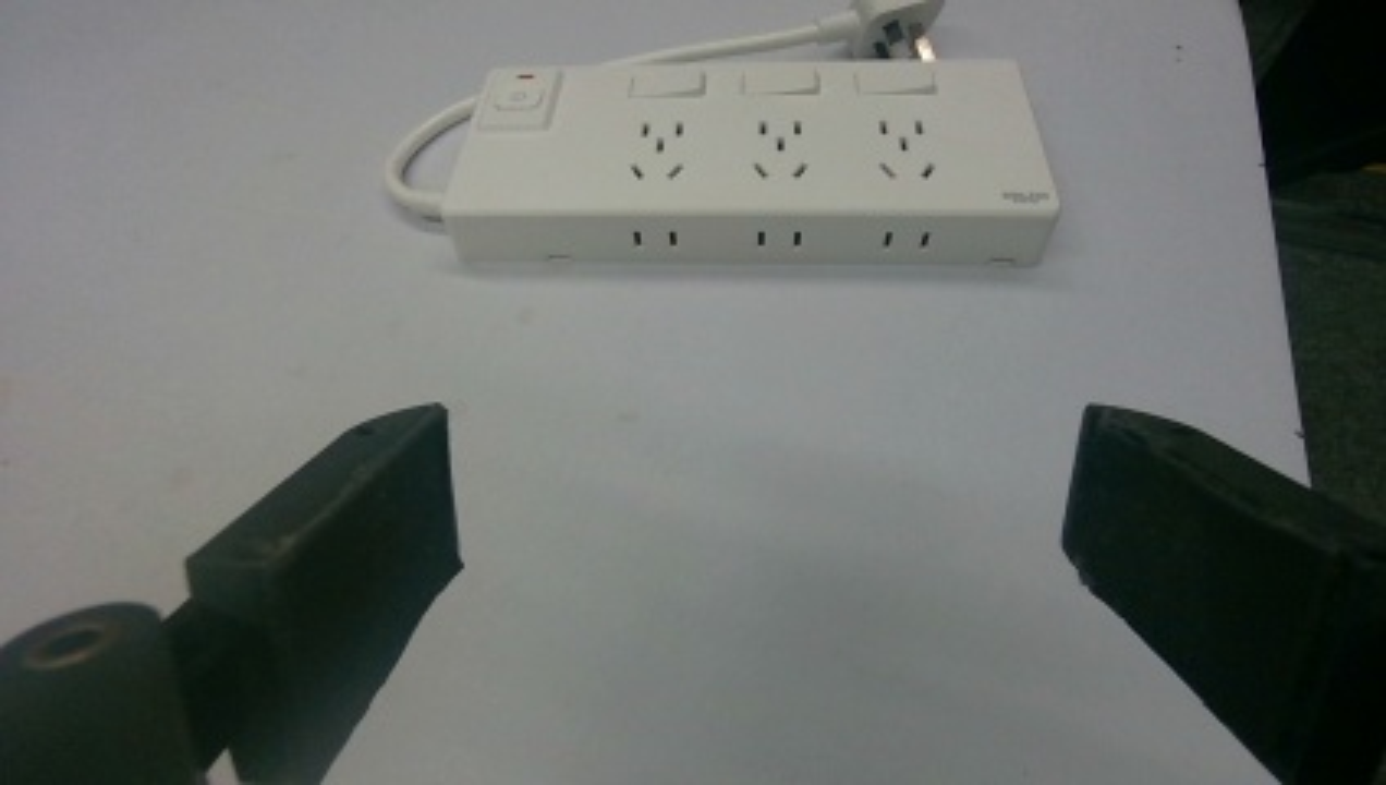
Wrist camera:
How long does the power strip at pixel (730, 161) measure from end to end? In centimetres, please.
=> 21.1 cm.
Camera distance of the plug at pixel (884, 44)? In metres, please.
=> 0.308 m.
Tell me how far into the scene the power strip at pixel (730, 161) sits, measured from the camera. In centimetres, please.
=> 25.4 cm.
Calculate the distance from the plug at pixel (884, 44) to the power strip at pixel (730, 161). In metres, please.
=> 0.112 m.
